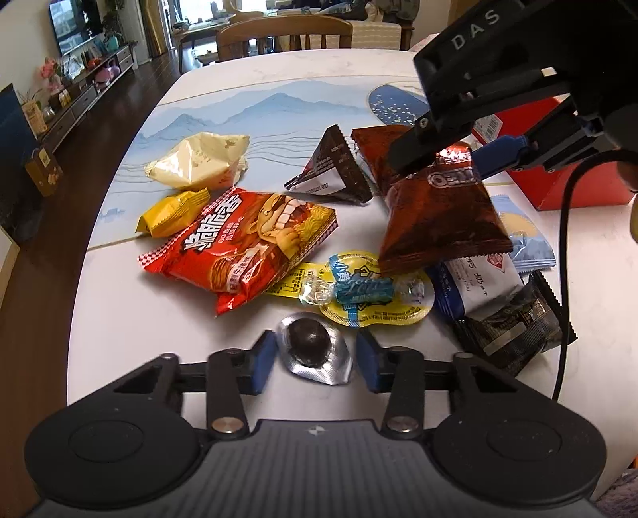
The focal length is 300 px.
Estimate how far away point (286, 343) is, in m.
0.16
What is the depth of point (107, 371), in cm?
15.4
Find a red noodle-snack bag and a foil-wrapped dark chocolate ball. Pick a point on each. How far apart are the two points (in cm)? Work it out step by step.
Red noodle-snack bag: at (244, 242), depth: about 16.6 cm
Foil-wrapped dark chocolate ball: at (309, 337), depth: about 15.8 cm
Difference across the image: about 6.4 cm
Depth difference = 16.6 - 15.8 = 0.8 cm
Straight-line distance = sqrt(difference across the image^2 + depth difference^2) = sqrt(6.4^2 + 0.8^2) = 6.4 cm
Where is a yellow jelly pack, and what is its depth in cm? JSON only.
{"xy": [171, 214], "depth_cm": 19.1}
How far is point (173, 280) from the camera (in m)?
0.20
